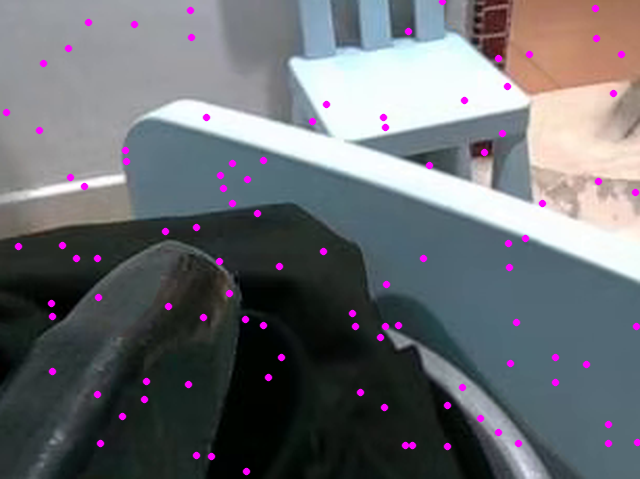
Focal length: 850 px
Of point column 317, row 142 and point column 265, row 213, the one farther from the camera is point column 317, row 142.
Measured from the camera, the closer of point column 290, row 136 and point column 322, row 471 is point column 322, row 471.
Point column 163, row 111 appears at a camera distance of 451 mm.
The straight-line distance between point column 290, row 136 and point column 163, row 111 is 73 mm.
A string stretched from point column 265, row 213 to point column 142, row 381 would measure 272 mm.
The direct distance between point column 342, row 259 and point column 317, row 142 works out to 94 mm.
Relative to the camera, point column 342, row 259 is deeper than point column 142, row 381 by 262 mm.
